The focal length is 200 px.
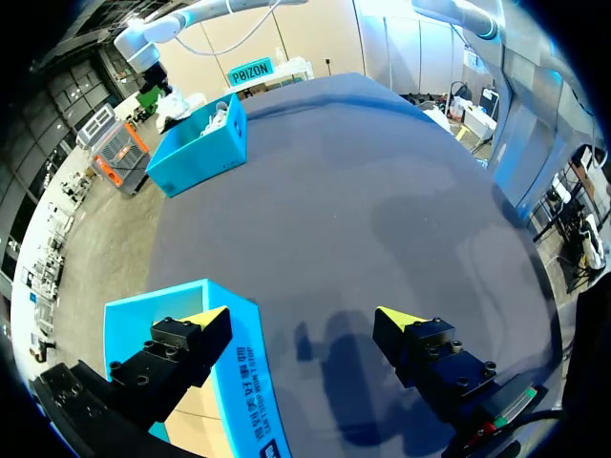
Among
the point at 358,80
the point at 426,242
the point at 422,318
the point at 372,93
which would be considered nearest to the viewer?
the point at 422,318

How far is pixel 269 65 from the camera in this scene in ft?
4.237

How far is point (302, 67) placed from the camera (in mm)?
1324

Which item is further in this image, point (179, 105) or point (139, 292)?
point (139, 292)

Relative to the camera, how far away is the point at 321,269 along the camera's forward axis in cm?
34.2

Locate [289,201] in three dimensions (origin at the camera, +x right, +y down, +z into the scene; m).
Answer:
(-0.030, -0.070, 0.436)

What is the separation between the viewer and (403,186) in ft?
1.286

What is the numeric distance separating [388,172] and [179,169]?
56.8 cm

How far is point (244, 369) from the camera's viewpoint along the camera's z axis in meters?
0.208

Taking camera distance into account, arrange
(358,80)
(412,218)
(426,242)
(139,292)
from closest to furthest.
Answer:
(426,242), (412,218), (358,80), (139,292)

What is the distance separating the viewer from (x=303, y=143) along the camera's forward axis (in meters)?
0.540

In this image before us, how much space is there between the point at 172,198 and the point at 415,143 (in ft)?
2.520

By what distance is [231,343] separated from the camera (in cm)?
20.7

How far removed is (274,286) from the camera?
0.344 metres

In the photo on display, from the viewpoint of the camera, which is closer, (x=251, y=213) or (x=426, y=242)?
(x=426, y=242)

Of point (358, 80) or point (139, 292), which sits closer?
point (358, 80)

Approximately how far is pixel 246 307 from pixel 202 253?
0.205m

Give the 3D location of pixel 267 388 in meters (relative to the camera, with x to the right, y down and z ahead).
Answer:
(-0.054, 0.235, 0.236)

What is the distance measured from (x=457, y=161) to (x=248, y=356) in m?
0.626

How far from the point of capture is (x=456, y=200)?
1.128 ft

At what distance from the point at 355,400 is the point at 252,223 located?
1.283 ft

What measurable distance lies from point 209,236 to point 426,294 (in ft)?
1.517

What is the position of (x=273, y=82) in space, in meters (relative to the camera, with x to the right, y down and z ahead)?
(-0.326, -1.644, 1.724)
